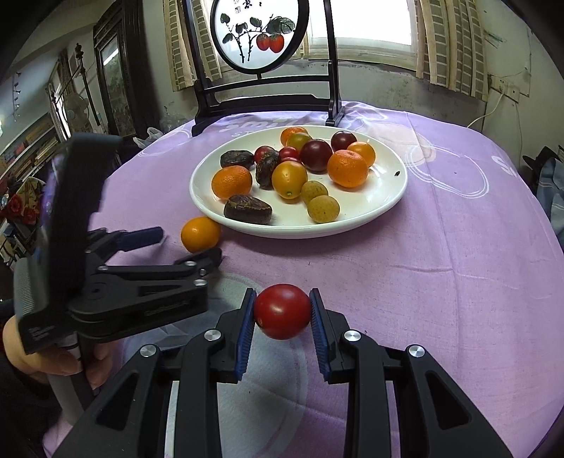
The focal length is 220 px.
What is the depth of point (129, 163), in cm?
40.0
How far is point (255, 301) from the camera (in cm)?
11.0
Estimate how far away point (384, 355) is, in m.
0.07
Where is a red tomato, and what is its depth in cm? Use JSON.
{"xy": [282, 310], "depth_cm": 10.0}
